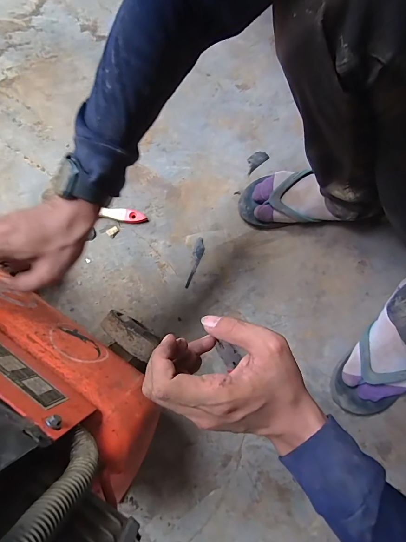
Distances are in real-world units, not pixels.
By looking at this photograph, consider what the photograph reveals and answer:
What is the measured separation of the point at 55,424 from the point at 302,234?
52.1 centimetres

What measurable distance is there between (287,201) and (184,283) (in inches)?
9.71

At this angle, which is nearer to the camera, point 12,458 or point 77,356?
point 12,458

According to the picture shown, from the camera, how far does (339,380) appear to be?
0.531 meters

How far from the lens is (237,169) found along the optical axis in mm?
627

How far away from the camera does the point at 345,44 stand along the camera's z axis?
0.726ft

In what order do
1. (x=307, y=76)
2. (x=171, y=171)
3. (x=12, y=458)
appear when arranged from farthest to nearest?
(x=171, y=171) > (x=307, y=76) > (x=12, y=458)

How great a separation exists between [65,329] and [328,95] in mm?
380

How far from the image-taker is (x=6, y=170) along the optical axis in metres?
0.624

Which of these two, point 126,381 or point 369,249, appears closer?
point 126,381

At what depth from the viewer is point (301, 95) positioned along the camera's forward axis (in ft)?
0.990

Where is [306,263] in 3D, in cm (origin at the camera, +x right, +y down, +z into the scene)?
(20.2, -1.4, 59.3)

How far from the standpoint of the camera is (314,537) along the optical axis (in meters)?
0.503

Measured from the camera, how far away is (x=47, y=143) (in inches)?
25.20

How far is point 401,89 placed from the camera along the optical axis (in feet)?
0.797

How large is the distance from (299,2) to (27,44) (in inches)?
29.39

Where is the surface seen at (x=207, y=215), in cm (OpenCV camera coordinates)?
(0.9, -11.1, 60.6)

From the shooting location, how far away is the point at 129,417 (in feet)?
1.045

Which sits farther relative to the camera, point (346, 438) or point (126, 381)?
point (126, 381)

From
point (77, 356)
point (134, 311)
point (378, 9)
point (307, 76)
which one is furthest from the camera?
point (134, 311)

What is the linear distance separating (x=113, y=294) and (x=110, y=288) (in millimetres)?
12

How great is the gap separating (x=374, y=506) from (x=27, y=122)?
2.663ft

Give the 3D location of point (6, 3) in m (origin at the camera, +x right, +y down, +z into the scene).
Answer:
(-0.477, -0.650, 0.738)
